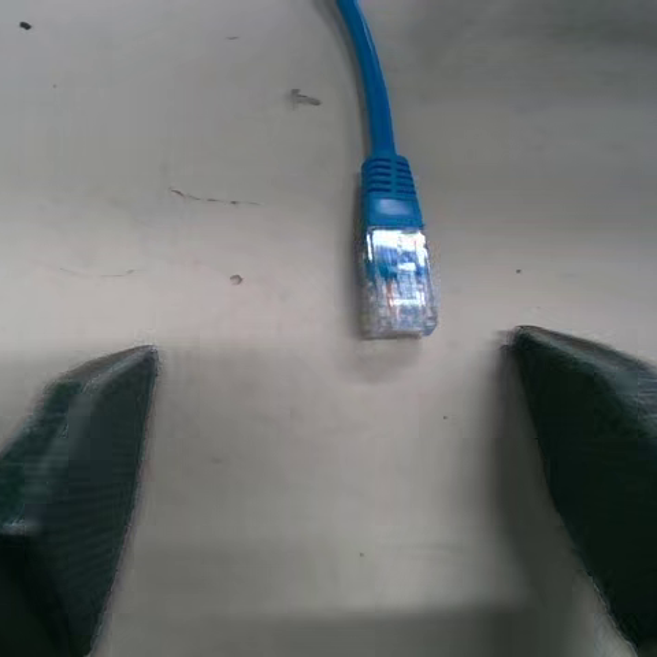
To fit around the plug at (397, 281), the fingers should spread 1.3 centimetres.
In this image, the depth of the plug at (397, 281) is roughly 10.3 centimetres.
